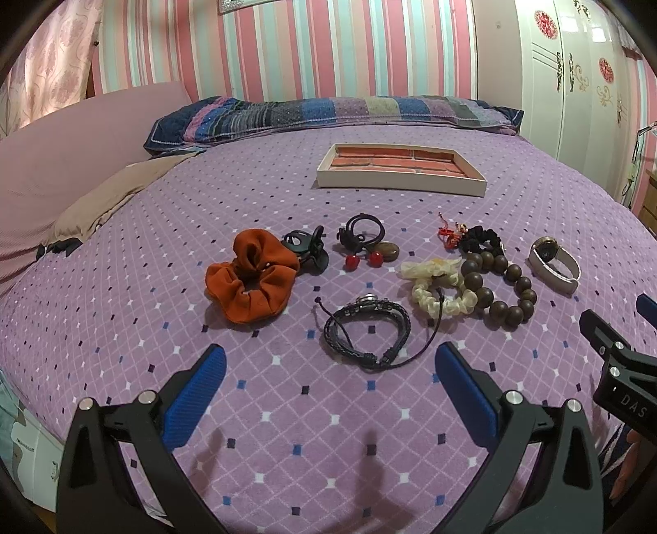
Question: If the cream scrunchie at column 423, row 273 is tapped gently on its right side as the camera sees it, so it shifts a bit, are the orange scrunchie at column 263, row 258 and the cream scrunchie at column 423, row 273 further apart or closer together afterwards?
Answer: closer together

Question: Scanning the image from right to left, is the orange scrunchie at column 263, row 258 passed before the cream scrunchie at column 423, row 273?
Answer: no

